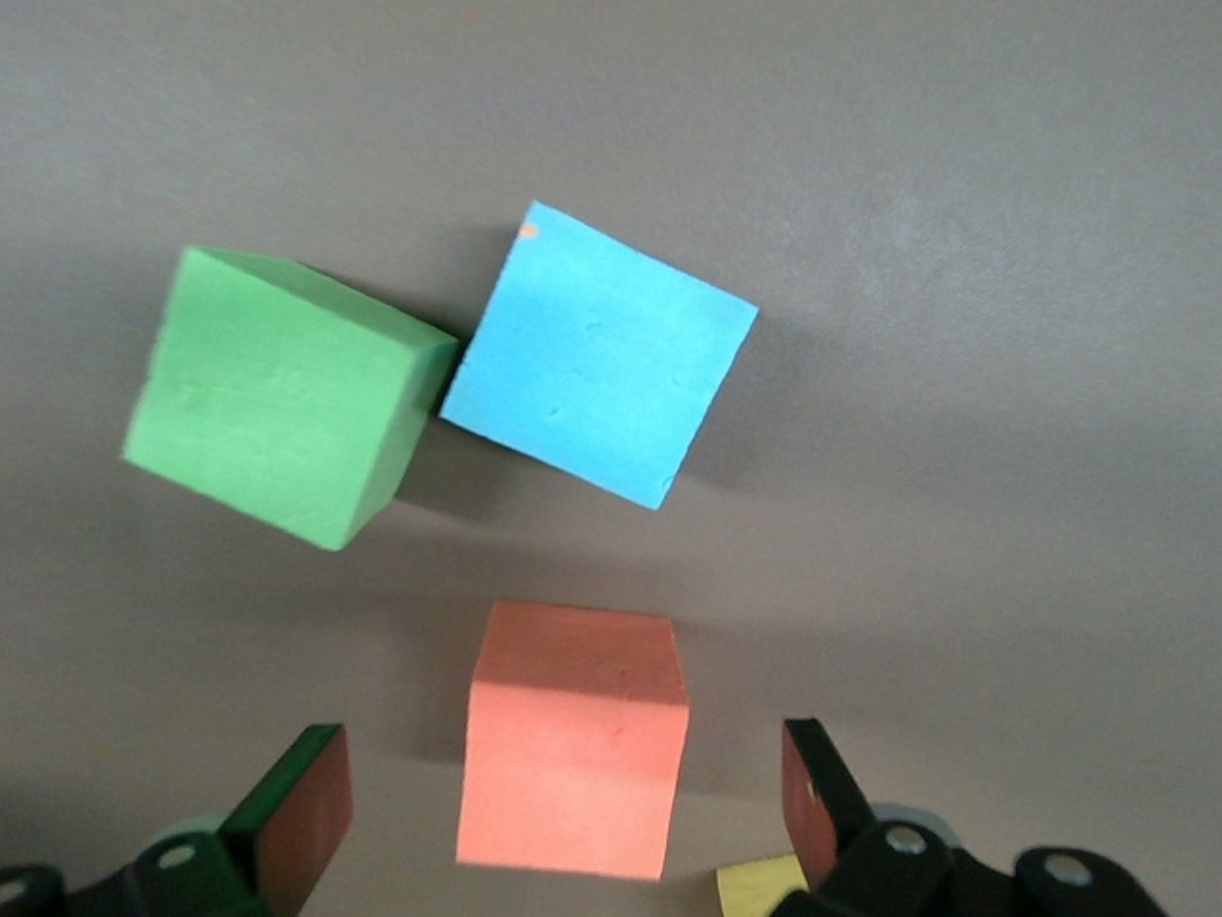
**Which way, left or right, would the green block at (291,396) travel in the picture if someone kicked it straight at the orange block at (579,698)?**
right

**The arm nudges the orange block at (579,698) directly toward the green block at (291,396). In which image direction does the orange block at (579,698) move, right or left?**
left

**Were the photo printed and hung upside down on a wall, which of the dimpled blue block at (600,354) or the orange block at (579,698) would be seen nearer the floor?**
the dimpled blue block

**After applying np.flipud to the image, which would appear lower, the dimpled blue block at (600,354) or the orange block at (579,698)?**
the dimpled blue block

